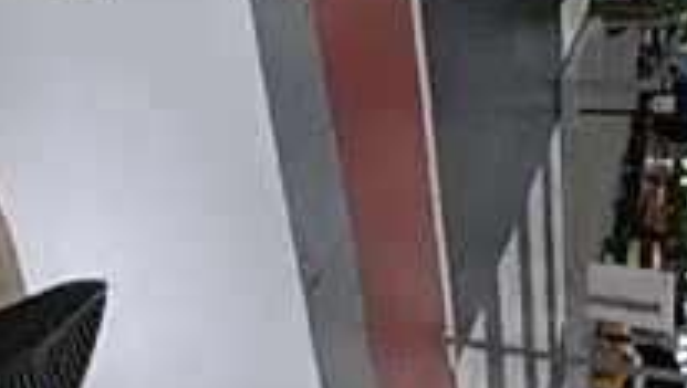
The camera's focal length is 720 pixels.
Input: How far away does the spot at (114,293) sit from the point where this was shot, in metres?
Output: Close to 0.4 meters.
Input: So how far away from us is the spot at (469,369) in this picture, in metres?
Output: Close to 4.2 meters.
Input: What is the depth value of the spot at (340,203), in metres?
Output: I'd say 2.5 meters.
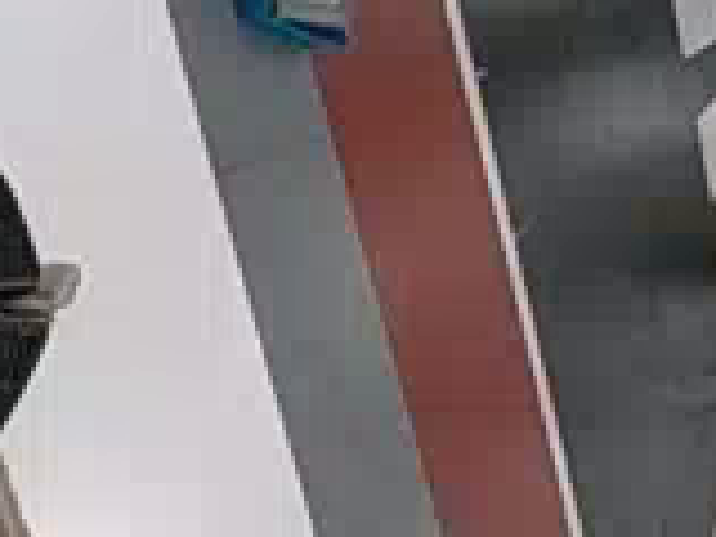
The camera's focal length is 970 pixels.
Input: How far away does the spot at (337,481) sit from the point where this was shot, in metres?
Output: Close to 2.0 meters.
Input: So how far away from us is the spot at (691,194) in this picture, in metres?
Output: Close to 5.9 meters.
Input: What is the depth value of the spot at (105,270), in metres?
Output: I'd say 0.4 meters.
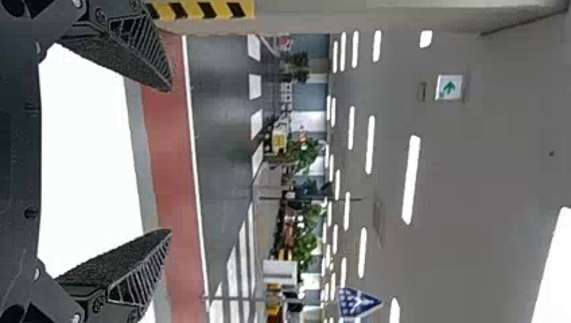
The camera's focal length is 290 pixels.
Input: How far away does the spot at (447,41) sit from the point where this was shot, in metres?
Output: Close to 3.1 meters.
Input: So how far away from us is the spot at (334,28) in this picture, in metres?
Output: Close to 2.4 meters.
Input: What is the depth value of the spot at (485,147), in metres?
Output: I'd say 2.5 meters.
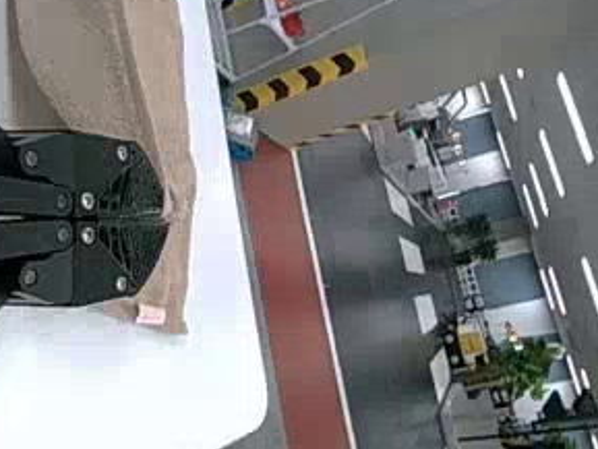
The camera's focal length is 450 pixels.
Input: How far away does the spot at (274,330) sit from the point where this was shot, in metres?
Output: Close to 2.3 meters.
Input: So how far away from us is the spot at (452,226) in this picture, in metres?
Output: Close to 13.5 meters.
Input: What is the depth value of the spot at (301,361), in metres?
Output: I'd say 2.5 meters.
